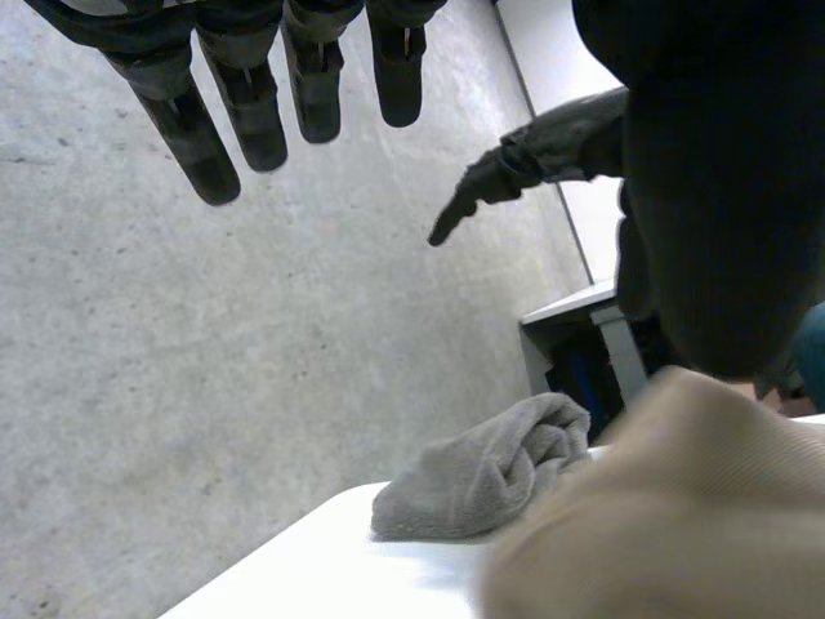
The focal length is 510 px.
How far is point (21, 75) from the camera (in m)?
0.630
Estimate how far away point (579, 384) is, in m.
1.783
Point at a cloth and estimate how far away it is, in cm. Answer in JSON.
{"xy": [471, 482], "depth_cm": 47.3}
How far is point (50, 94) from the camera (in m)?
0.652
